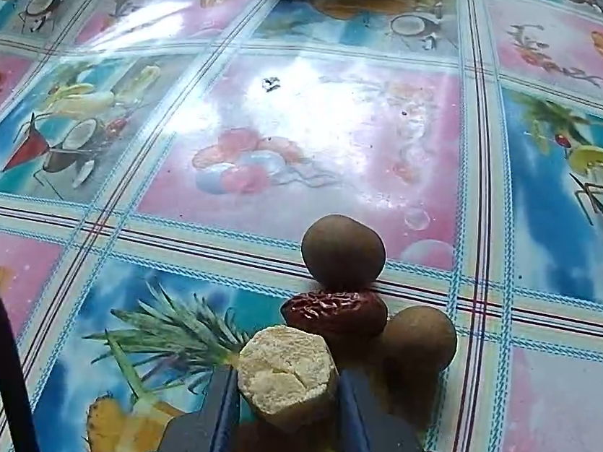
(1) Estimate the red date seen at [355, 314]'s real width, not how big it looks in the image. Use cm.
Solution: Roughly 1.3 cm.
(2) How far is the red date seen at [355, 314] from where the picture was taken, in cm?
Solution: Roughly 12.7 cm.
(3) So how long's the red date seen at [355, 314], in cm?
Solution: Roughly 3.2 cm.
